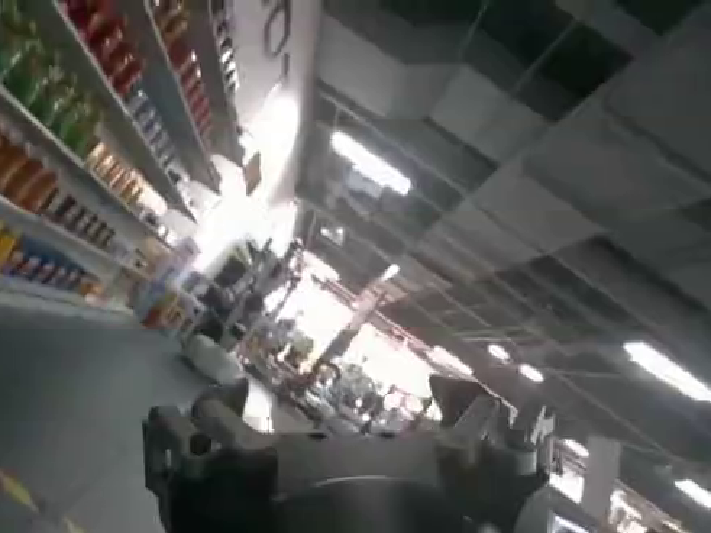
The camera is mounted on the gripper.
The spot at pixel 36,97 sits 1.68 m from the camera.
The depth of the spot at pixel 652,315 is 5.45 m.
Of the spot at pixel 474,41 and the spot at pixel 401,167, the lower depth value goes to the spot at pixel 474,41.
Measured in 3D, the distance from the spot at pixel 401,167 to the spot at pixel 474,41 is 2.11 m.
